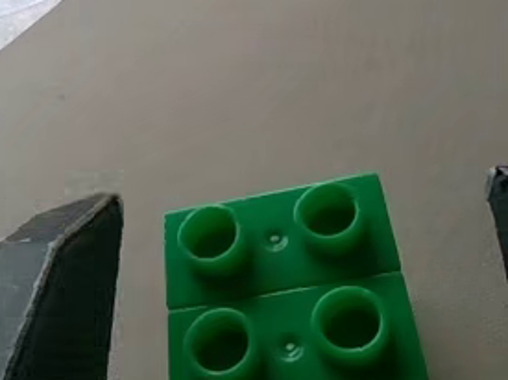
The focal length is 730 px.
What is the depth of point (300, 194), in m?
0.106
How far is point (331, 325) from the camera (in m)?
0.093
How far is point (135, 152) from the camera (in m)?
0.169
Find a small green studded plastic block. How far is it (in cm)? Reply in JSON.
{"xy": [294, 329], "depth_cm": 9.5}
